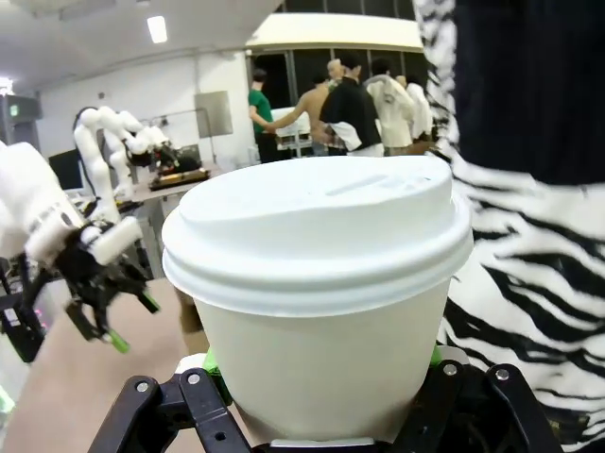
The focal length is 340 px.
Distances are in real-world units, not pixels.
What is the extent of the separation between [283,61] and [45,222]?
6.38 meters

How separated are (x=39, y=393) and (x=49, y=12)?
10.415 ft

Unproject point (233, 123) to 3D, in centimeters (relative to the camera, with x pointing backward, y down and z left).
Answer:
(-597.2, -202.6, 126.0)

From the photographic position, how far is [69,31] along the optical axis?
2.59m

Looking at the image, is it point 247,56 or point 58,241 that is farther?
point 247,56

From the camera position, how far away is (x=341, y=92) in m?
2.76

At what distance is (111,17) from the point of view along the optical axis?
2675mm

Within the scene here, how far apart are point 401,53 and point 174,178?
5884 millimetres

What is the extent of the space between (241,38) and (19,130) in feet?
13.54

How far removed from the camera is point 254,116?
399.5cm

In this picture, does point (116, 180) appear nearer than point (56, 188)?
No

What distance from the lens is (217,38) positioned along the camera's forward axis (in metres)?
4.83

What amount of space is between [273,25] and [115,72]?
9.679 ft

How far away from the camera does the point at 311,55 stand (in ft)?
19.48

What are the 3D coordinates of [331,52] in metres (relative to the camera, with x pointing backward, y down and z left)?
(-6.020, -3.524, -0.558)

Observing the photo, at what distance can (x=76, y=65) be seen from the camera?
4.10 m

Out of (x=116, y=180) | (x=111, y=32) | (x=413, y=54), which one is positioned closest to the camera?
(x=116, y=180)

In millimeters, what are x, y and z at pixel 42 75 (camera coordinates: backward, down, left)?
(-3840, -2496, 4066)

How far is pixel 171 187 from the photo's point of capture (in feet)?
6.74

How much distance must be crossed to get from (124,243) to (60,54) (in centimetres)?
473.0

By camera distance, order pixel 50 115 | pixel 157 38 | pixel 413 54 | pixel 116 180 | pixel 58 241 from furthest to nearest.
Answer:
pixel 413 54, pixel 50 115, pixel 157 38, pixel 116 180, pixel 58 241

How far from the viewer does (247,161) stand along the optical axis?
20.135 ft

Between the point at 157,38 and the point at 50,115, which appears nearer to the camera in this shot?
the point at 157,38
